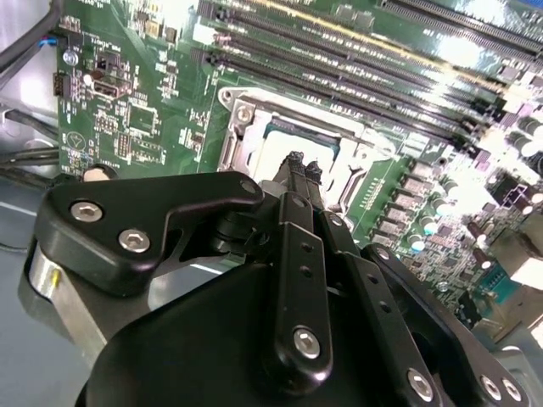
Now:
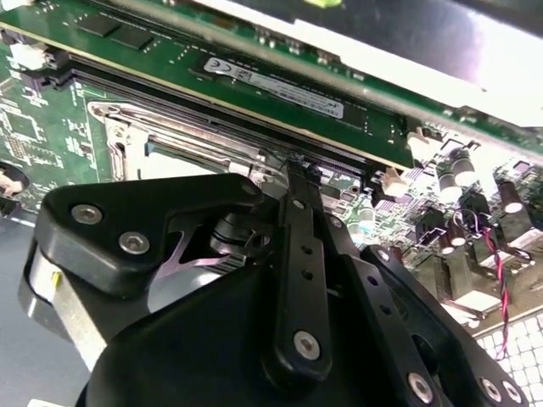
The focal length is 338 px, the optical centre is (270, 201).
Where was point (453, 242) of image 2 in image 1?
[533, 200]
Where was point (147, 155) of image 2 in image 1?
[264, 136]
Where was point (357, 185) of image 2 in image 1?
[445, 155]
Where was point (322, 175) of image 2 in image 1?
[414, 149]
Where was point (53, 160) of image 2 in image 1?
[157, 156]
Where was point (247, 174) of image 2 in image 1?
[353, 150]
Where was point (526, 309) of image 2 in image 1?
out of view
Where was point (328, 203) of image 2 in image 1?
[423, 173]
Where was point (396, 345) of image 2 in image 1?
on the gripper
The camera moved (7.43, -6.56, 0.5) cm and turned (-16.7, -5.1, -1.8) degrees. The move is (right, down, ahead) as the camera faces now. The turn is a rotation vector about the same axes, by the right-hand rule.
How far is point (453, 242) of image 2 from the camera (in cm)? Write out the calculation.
In image 1: (533, 200)
Lens distortion: small
Corrected for the turn = (533, 200) rotated by (16.7, 5.1, 1.8) degrees = (600, 104)
Disparity in x = 600 − 453 = 147 px
Pixels from centre = 600 − 270 = 330 px
Depth = (focal length × move right − pixels from centre × move ahead) ÷ disparity = (338 × 7.43 − 330 × 0.5) ÷ 147 = (2511.34 − 165) ÷ 147 = 2346.34 ÷ 147 = 16.0 cm
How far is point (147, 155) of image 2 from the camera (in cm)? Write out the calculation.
In image 1: (264, 136)
Lens distortion: small
Corrected for the turn = (264, 136) rotated by (16.7, 5.1, 1.8) degrees = (299, 24)
Disparity in x = 299 − 147 = 152 px
Pixels from centre = 299 − 270 = 29 px
Depth = (focal length × move right − pixels from centre × move ahead) ÷ disparity = (338 × 7.43 − 29 × 0.5) ÷ 152 = (2511.34 − 14.5) ÷ 152 = 2496.84 ÷ 152 = 16.4 cm
